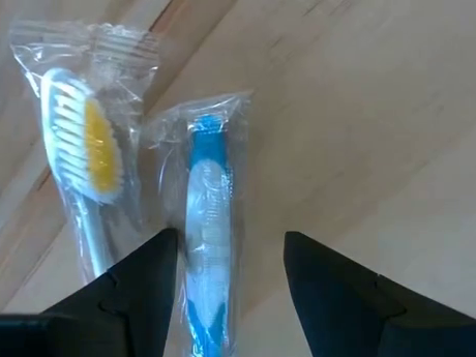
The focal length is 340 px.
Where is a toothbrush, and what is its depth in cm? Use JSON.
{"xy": [208, 192], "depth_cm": 9.1}
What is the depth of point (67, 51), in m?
0.076
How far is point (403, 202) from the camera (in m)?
0.108
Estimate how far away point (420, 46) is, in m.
0.085
